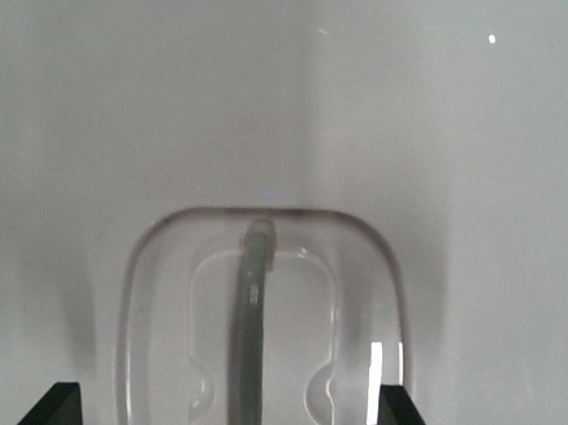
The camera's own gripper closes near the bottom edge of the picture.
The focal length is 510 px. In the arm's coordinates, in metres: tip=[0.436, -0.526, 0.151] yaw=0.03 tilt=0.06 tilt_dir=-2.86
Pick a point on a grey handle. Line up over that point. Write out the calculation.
Grey handle: at (248, 371)
Where the gripper would land: (231, 406)
Error right in the image ≈ 0.006 m
Error up in the image ≈ 0.013 m
Image right, in the arm's axes = (cos(yaw), sin(yaw)) = (cos(0.03), sin(0.03)) = (1.000, 0.030)
Image up, in the arm's axes = (-sin(yaw), cos(yaw)) = (-0.030, 1.000)
Move = error right × image right + error up × image up = 0.006 × (1.000, 0.030) + 0.013 × (-0.030, 1.000) = (0.006, 0.013) m
New position = tip + move = (0.436, -0.526) + (0.006, 0.013) = (0.442, -0.513) m
Distance to move = √(0.006² + 0.013²) = 0.014 m
Lined up already (within 0.02 m)? 0.014 < 0.02, so yes
